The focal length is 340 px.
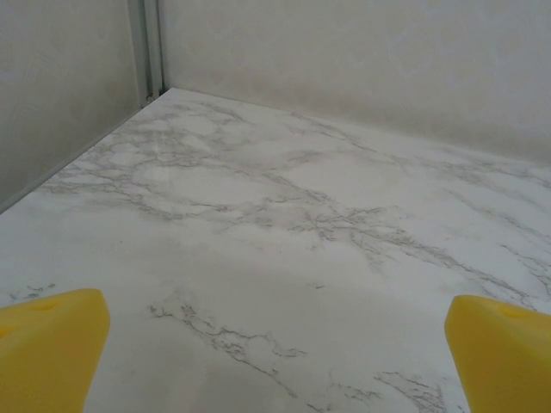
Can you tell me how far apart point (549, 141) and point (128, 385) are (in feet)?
1.76

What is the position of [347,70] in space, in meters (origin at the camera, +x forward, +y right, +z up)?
(0.442, 0.096, 0.177)

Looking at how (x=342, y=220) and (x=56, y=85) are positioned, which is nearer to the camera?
(x=342, y=220)

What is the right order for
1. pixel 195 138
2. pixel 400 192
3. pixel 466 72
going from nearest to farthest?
pixel 400 192, pixel 195 138, pixel 466 72

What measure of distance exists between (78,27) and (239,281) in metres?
0.33

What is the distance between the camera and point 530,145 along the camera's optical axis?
44.4cm

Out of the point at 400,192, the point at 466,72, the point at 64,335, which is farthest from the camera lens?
the point at 466,72

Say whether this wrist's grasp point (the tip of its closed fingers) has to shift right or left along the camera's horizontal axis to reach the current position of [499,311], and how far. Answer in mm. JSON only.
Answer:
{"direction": "right", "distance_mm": 52}

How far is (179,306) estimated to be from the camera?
0.21 m

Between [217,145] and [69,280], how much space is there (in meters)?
0.20

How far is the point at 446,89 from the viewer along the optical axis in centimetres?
42.5

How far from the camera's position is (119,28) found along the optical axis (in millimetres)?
416

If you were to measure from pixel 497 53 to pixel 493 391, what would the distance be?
1.430ft

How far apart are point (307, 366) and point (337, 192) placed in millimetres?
175

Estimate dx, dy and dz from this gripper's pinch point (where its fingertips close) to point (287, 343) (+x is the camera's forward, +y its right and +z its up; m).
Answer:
(0.105, 0.007, -0.053)

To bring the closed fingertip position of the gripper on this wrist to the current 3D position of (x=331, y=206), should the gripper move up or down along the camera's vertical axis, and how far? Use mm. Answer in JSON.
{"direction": "up", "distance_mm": 28}

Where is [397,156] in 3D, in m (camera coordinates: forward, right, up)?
(0.398, 0.145, 0.058)

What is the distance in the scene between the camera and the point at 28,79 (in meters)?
0.31

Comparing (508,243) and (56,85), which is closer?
(508,243)

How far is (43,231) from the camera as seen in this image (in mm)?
243

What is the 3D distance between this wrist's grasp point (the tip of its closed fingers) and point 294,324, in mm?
124

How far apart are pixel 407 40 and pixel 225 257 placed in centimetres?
34.6

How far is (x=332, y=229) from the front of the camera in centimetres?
28.3

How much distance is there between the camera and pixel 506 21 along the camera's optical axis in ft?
1.21

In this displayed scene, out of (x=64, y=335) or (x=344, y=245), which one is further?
(x=344, y=245)

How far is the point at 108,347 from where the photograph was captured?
185mm

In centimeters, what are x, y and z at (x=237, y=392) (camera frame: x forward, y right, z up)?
(17.5, -2.0, -9.8)
